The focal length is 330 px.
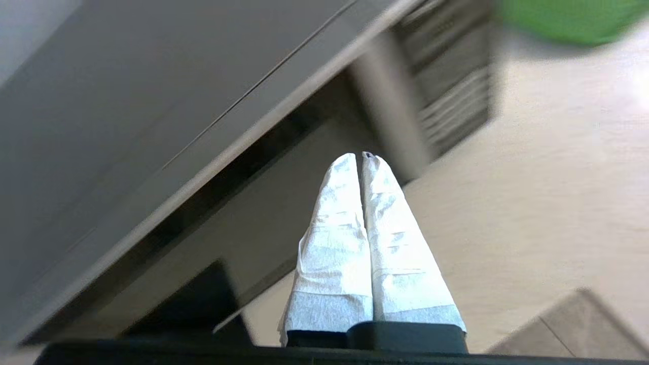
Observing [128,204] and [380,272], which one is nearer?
[380,272]

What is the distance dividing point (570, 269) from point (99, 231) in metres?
0.451

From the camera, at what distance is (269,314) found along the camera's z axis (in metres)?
0.473

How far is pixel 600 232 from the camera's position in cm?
34.8

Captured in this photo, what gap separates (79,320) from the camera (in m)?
0.290

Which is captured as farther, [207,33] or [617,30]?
[617,30]

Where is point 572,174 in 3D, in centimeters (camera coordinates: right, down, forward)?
(27.4, -1.2, 36.9)

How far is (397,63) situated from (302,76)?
7.8 centimetres

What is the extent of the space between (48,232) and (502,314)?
456mm

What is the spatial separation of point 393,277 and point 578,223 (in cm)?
38.0

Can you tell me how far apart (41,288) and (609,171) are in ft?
1.841

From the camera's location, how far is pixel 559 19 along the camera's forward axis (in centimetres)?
40.5

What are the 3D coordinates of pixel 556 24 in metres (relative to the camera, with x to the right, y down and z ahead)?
(0.282, -0.199, 0.404)

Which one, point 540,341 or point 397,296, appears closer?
point 397,296

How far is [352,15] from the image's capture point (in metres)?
0.204

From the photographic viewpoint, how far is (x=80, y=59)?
345mm

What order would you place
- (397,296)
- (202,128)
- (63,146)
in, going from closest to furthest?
(397,296)
(202,128)
(63,146)

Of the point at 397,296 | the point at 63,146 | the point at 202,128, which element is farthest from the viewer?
the point at 63,146

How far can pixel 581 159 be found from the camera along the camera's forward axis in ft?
1.210

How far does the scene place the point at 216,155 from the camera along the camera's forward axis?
219 millimetres

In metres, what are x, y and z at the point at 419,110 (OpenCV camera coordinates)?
(0.080, -0.066, 0.295)

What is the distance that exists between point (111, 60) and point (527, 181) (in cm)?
46.5

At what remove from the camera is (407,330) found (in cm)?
6.7
